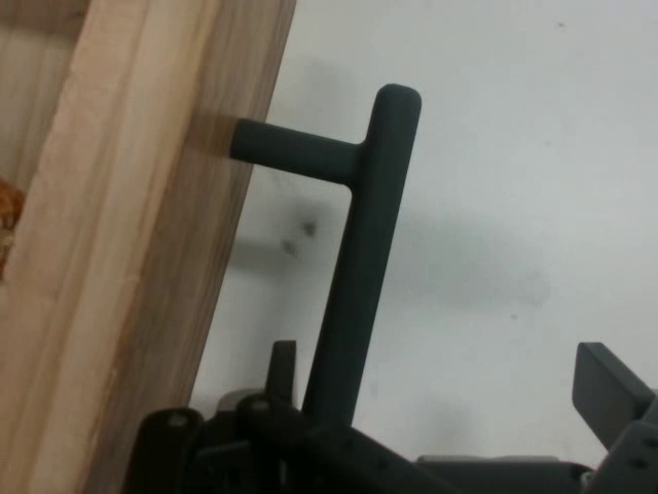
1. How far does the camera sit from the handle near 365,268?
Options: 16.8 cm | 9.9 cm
16.8 cm
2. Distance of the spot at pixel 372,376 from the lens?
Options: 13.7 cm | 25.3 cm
25.3 cm
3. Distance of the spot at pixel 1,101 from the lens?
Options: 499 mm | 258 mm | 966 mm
258 mm
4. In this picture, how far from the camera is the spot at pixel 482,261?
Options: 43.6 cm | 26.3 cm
26.3 cm
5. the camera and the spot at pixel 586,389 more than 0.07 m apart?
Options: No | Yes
Yes
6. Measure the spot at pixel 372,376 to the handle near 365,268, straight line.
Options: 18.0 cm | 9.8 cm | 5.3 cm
9.8 cm
